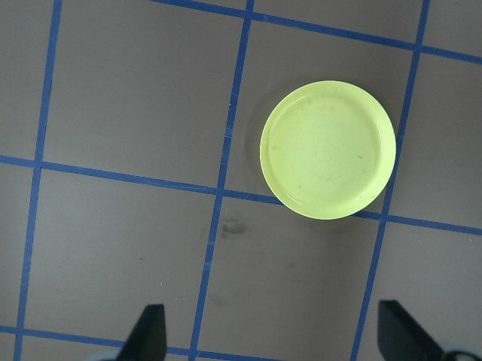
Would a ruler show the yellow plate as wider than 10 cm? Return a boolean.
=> true
